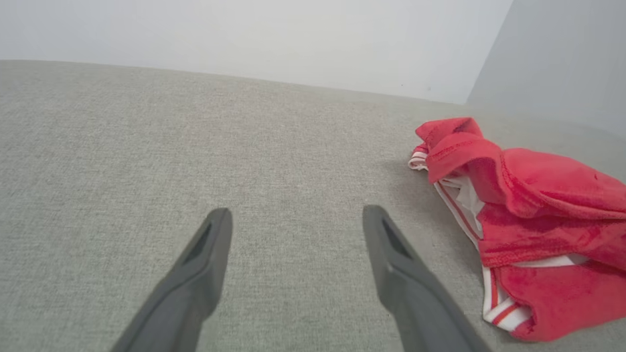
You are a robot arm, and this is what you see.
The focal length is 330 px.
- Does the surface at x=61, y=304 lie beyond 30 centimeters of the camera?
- no
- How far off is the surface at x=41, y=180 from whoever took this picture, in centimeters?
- 22.7 centimeters
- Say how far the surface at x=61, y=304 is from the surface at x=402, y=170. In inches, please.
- 10.4 inches
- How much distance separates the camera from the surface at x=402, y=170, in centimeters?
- 30.2 centimeters
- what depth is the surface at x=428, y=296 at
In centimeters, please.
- 7.1 centimeters
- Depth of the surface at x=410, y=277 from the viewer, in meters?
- 0.076 meters
